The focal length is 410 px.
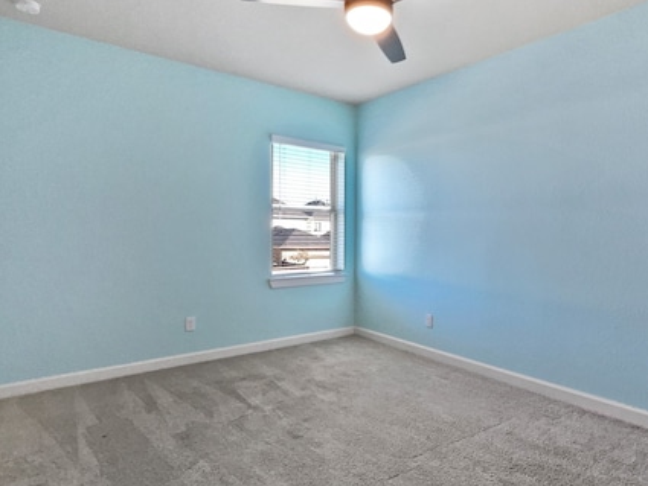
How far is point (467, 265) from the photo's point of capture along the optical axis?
136 inches

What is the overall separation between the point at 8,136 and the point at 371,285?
3232 mm

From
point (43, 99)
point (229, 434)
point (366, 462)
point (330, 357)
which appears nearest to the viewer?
point (366, 462)

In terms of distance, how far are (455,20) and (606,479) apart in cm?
288

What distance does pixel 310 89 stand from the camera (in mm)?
4311

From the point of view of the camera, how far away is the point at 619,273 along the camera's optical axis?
2428 mm

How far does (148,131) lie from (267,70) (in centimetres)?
114

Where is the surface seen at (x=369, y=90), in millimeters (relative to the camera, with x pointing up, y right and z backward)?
(1544, 503, -4270)

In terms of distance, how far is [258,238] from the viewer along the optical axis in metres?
4.16

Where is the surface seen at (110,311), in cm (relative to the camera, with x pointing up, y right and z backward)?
(-56, -166, -349)

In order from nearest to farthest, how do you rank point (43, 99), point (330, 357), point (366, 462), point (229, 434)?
point (366, 462) → point (229, 434) → point (43, 99) → point (330, 357)

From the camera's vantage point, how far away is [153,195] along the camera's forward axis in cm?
366

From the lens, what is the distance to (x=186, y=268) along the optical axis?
12.5ft

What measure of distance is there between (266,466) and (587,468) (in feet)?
5.36

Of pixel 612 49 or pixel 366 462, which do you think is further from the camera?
pixel 612 49

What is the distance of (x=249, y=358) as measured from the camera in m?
3.88

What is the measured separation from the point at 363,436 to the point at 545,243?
1898 mm

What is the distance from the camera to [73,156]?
336cm

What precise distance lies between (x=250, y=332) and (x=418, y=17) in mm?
3053

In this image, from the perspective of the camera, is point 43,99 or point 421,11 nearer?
point 421,11

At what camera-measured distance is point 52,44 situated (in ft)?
10.9

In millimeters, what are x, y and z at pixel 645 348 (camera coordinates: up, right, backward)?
(-657, 2012, -2273)

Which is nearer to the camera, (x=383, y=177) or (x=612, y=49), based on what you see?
(x=612, y=49)
